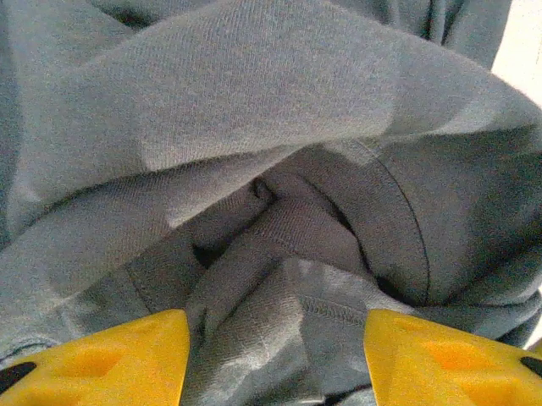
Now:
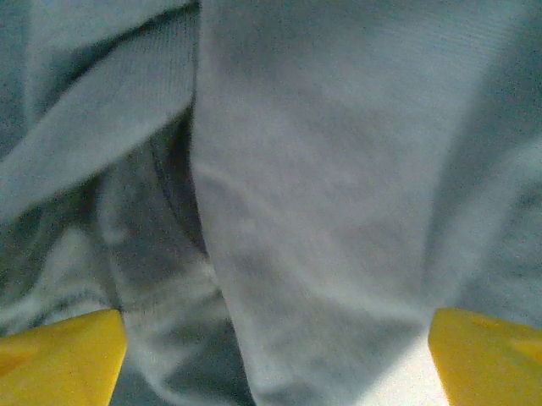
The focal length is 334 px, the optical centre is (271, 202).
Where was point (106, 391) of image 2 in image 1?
on the gripper
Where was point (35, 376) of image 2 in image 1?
on the gripper
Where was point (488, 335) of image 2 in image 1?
on the gripper
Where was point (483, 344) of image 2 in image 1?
on the gripper
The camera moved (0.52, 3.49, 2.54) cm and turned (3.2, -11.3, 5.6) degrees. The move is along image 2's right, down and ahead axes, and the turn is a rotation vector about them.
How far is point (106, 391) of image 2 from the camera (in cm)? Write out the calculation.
Same point in image 1: it moves with the camera, so can't triangulate
Depth by eye ≈ 8.6 cm
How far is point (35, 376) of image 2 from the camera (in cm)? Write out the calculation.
Same point in image 1: it moves with the camera, so can't triangulate
Depth by eye ≈ 6.2 cm
